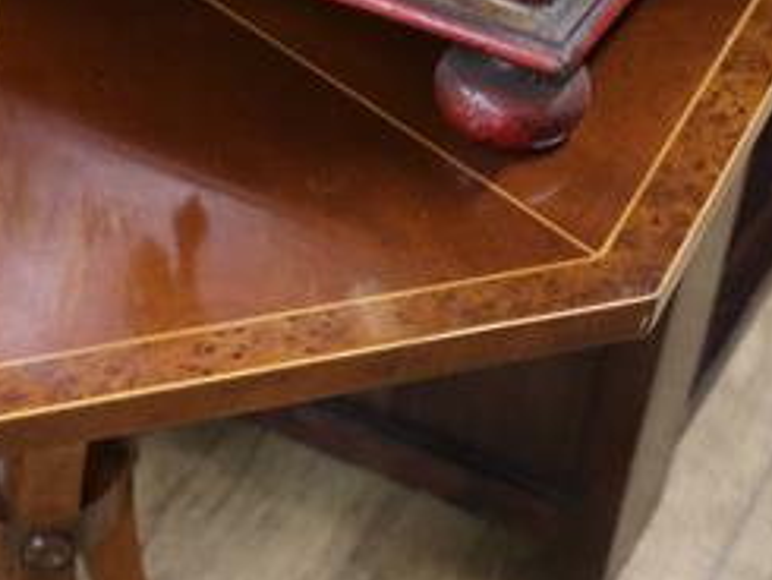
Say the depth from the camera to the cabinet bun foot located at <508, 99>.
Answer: 5.2 ft.
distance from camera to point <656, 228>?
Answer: 5.2 ft.
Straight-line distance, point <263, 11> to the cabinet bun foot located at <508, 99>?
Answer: 0.5 ft.
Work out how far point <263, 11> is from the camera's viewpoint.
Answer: 5.5 ft.
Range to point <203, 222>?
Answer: 5.2 ft.
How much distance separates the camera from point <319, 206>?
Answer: 5.2 ft.
